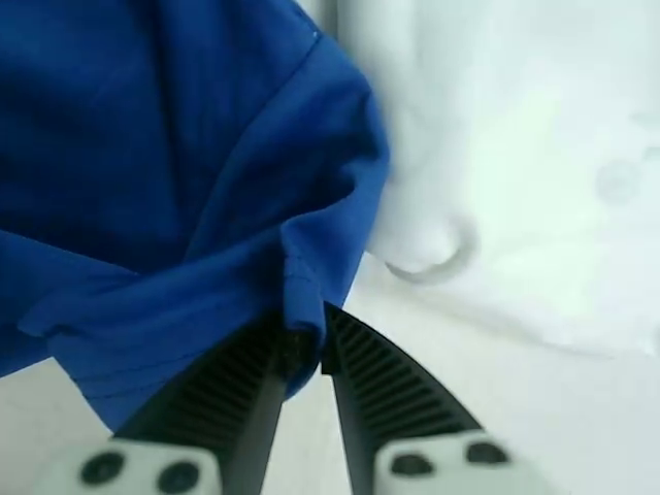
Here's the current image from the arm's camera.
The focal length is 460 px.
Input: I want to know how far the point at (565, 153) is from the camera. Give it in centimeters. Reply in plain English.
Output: Its depth is about 12.4 centimetres.
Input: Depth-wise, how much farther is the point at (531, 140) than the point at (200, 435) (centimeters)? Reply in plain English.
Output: 3.6 centimetres, approximately.
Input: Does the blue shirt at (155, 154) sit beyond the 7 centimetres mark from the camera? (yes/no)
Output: Yes.
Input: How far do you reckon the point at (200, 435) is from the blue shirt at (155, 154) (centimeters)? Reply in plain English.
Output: Roughly 8.4 centimetres.
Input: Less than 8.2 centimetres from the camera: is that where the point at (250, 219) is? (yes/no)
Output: No.
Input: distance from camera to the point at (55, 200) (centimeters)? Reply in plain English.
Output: Approximately 13.9 centimetres.
